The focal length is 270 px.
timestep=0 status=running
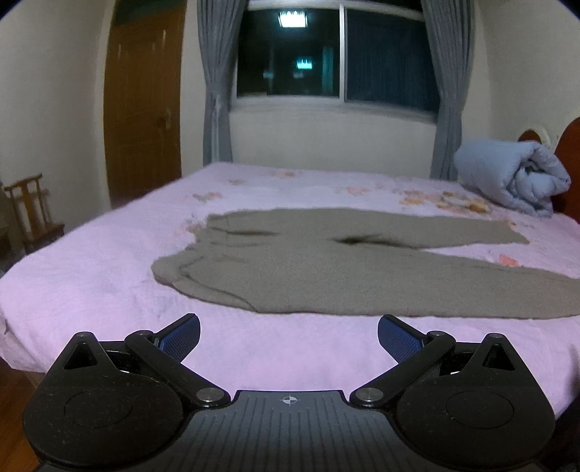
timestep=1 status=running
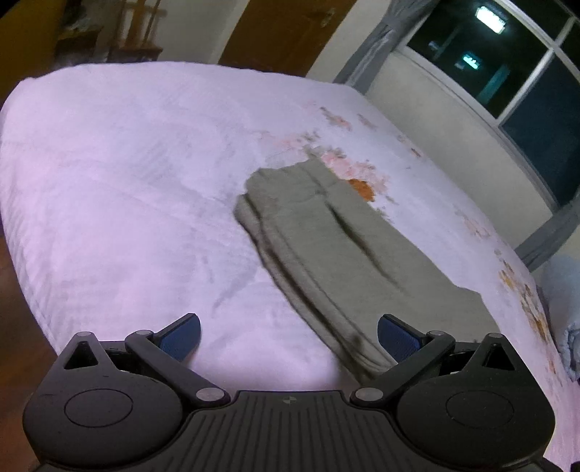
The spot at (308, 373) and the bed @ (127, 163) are 9.0 in apart.
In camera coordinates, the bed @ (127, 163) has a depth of 8.0 in.
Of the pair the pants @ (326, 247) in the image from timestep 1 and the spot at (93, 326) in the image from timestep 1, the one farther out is the pants @ (326, 247) in the image from timestep 1.
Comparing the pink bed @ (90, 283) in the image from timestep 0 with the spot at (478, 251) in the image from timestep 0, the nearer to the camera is the pink bed @ (90, 283) in the image from timestep 0.
